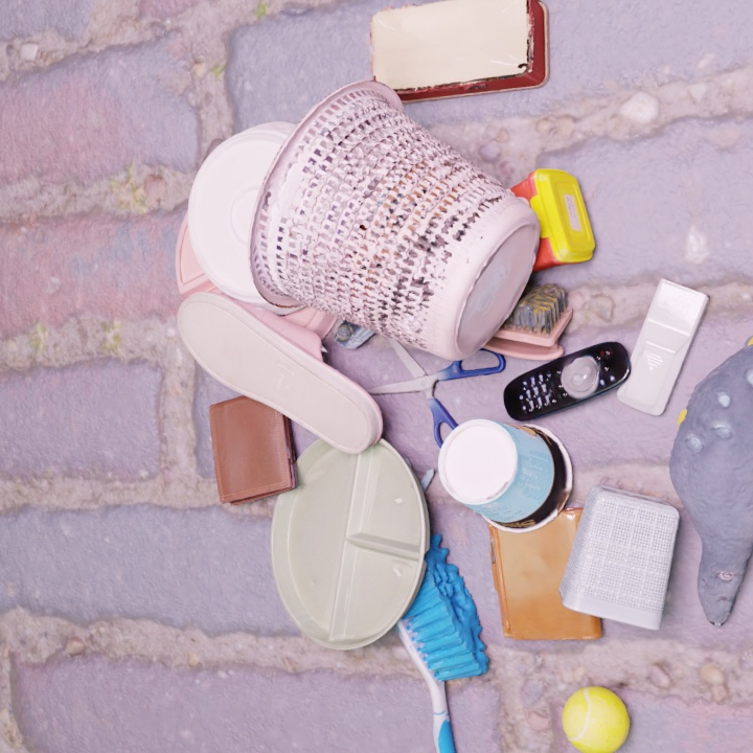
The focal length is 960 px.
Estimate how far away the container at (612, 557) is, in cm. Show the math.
Endpoints: (636, 494), (607, 619)
Real size: about 12.0 cm
Size in pixels = sqrt((636 - 607)^2 + (619 - 494)^2) = 128 px
Distance = focal length * real size / size in pixels = 960 * 12.0 / 128 = 90.0 cm
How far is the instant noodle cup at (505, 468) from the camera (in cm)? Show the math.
Endpoints: (438, 473), (572, 473)
Real size: about 12.8 cm
Size in pixels = 572 - 438 = 134 px
Distance = focal length * real size / size in pixels = 960 * 12.8 / 134 = 91.7 cm
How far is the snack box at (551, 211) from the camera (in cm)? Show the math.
Endpoints: (540, 168), (567, 264)
Real size: about 9.5 cm
Size in pixels = sqrt((567 - 540)^2 + (264 - 168)^2) = 100 px
Distance = focal length * real size / size in pixels = 960 * 9.5 / 100 = 91.2 cm
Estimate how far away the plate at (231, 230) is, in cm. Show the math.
Endpoints: (275, 122), (279, 314)
Real size: about 20.6 cm
Size in pixels = sqrt((279 - 275)^2 + (314 - 122)^2) = 192 px
Distance = focal length * real size / size in pixels = 960 * 20.6 / 192 = 103.0 cm
